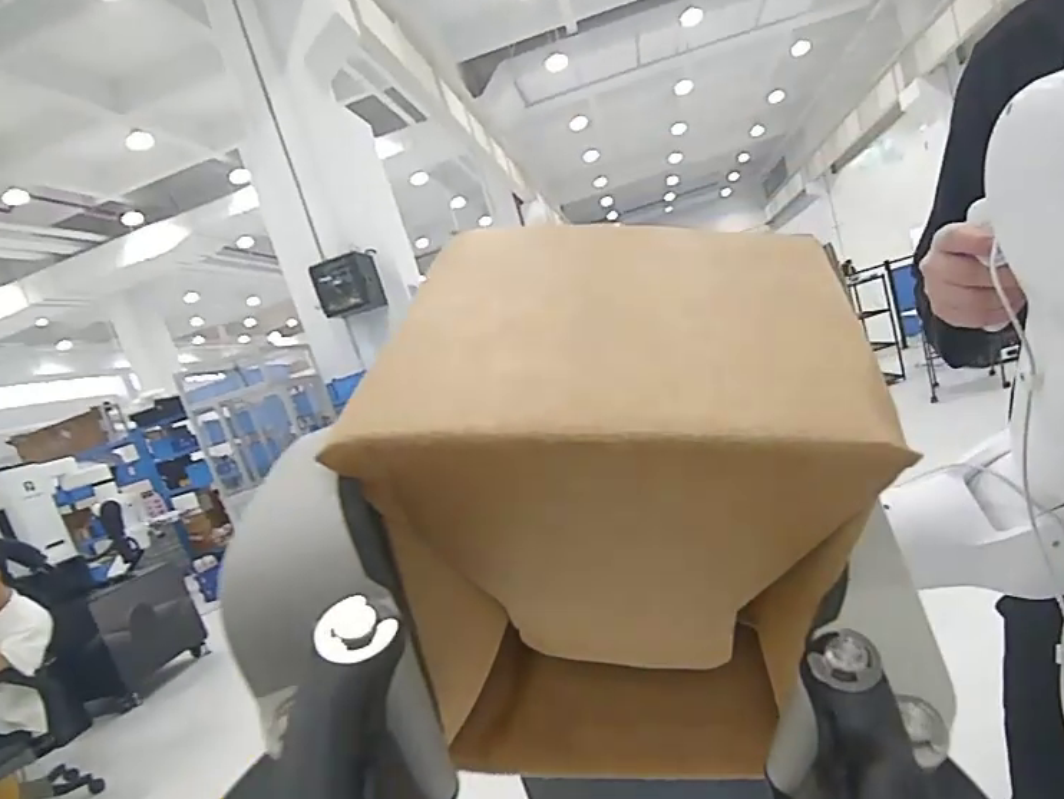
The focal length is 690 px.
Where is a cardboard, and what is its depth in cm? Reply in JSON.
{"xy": [620, 449], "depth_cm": 9.4}
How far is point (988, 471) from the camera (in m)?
0.517
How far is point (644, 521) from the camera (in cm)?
10.6
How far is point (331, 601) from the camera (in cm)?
9.0
